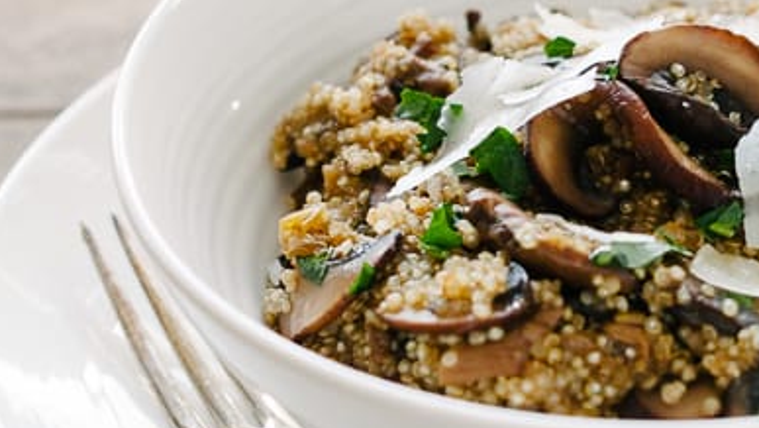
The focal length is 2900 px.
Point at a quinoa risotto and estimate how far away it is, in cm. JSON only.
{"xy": [657, 218], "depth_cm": 50.3}
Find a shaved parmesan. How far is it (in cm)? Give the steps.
Position in the image: (499, 105)
Edges: (391, 187), (591, 55)
Apparent size = √((591 - 391)² + (187 - 55)²) = 240 px
True size ≈ 4.3 cm
Distance from the camera = focal length × true size / apparent size = 2900 × 4.3 / 240 = 52.0 cm
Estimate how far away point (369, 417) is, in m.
0.441
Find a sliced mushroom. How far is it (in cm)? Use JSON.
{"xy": [720, 67], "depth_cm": 50.8}
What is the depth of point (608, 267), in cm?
47.3
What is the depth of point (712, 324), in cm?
46.8
